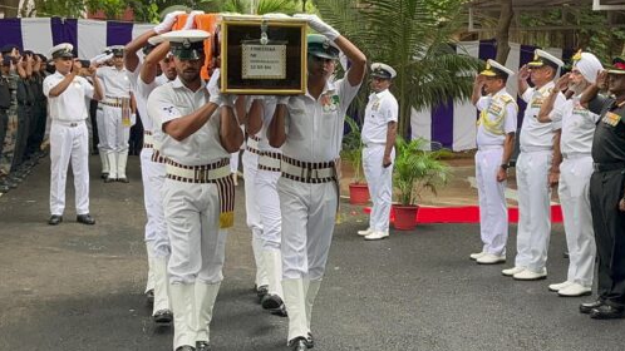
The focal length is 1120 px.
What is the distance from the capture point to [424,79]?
16931 mm

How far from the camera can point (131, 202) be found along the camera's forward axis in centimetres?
1450

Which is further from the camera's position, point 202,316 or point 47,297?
point 47,297

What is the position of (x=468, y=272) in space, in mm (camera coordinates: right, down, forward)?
(1373, 855, 9744)

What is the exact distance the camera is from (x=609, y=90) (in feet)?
27.5

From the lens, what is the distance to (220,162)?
6675 mm

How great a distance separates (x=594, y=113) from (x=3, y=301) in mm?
4720

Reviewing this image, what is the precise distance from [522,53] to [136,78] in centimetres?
1434

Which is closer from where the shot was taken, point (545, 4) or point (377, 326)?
point (377, 326)

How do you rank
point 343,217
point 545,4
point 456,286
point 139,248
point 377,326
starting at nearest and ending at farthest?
point 377,326 → point 456,286 → point 139,248 → point 343,217 → point 545,4

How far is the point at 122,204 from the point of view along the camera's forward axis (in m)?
14.2

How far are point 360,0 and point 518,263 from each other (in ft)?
26.0

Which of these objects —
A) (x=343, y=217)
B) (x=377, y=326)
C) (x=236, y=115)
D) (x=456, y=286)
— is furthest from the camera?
(x=343, y=217)

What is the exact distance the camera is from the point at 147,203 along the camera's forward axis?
8.11 metres

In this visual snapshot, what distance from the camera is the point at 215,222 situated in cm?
671

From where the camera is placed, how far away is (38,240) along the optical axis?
1124 centimetres

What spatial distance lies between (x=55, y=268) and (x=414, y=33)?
8.18 metres

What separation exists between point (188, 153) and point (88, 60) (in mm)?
15949

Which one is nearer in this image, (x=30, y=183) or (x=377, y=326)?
(x=377, y=326)

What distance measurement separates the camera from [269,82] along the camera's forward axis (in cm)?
602

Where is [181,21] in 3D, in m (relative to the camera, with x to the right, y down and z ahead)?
(-0.78, -0.92, 6.77)

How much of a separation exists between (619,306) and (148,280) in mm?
3440

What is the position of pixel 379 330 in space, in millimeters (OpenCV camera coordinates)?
(445, 1025, 7369)
